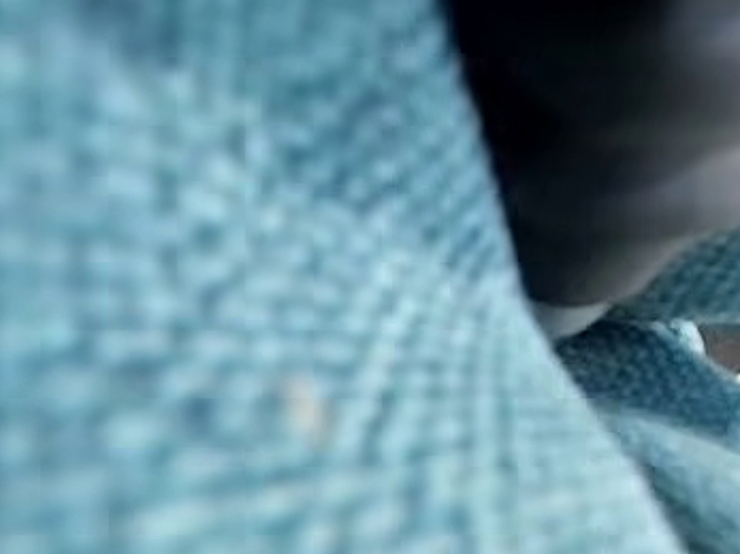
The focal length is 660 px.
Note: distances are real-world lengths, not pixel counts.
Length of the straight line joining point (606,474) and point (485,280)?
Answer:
2 cm
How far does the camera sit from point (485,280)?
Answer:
6 cm
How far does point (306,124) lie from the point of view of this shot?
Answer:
5 cm
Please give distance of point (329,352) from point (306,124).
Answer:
2 cm
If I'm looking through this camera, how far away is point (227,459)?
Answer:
4 cm
